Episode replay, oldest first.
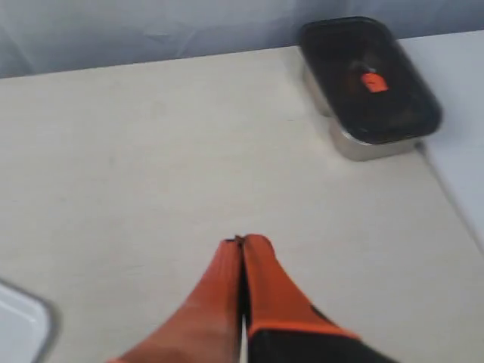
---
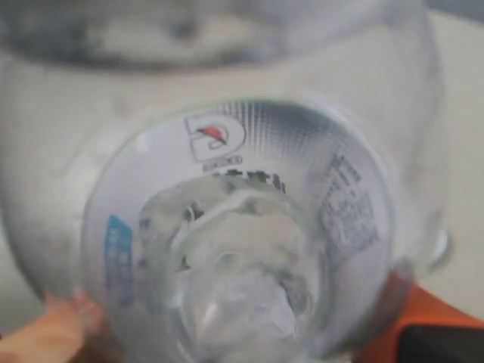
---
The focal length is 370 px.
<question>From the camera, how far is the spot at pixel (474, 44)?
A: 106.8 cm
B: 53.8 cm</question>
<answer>B</answer>
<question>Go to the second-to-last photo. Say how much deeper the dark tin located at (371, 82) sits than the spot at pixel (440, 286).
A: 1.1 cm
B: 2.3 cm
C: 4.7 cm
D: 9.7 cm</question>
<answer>D</answer>
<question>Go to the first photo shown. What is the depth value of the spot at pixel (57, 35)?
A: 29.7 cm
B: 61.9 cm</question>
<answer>B</answer>
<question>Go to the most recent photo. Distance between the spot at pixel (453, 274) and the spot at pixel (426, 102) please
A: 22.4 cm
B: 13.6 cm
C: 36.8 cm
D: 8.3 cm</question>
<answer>A</answer>
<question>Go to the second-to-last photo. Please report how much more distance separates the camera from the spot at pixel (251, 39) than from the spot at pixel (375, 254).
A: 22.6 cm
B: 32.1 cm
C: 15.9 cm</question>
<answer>A</answer>
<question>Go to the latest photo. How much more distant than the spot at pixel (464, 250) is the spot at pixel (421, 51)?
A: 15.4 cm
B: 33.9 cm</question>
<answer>A</answer>
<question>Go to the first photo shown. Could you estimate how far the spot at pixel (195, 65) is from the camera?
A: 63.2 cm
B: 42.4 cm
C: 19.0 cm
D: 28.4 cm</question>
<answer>A</answer>
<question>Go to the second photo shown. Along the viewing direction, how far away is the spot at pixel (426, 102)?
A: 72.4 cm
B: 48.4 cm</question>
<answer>B</answer>
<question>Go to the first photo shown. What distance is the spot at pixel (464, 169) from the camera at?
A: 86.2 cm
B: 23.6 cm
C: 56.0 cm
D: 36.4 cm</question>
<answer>C</answer>
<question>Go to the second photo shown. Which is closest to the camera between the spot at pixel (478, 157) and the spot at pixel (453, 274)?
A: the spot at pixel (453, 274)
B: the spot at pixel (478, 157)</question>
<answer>A</answer>
